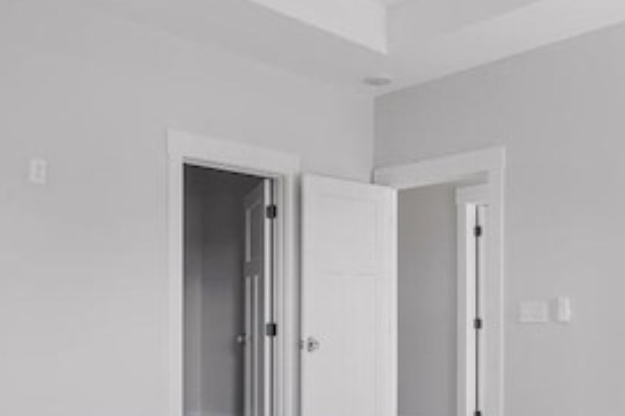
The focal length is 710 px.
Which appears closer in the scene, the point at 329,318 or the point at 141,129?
the point at 141,129

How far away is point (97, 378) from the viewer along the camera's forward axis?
3.54 m

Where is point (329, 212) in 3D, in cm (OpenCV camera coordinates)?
(11, 5, 476)

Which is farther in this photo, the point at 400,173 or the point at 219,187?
the point at 219,187

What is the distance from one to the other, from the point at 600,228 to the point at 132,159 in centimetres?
262

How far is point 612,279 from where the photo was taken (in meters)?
3.96

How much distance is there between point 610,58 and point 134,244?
110 inches

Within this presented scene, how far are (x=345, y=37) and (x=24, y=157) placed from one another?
6.29 ft

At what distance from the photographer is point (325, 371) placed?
459 centimetres

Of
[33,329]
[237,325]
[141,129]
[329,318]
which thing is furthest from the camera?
[237,325]

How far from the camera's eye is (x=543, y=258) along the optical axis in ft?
14.0

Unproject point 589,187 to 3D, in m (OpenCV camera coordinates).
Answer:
(1.56, -0.09, 4.14)

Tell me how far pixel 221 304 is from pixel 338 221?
96.4 inches

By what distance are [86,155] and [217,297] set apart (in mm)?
3458

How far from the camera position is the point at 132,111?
390 centimetres

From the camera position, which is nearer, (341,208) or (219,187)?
(341,208)

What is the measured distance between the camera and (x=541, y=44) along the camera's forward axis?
173 inches

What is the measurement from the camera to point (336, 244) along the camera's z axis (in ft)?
15.7

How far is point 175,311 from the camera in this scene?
3.92m

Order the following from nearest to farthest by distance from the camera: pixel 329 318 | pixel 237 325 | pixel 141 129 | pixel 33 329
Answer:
pixel 33 329 < pixel 141 129 < pixel 329 318 < pixel 237 325

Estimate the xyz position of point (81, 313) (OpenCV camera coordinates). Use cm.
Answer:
(-119, 55, 352)

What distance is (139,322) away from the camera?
3764 millimetres

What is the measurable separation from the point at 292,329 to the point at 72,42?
7.04ft
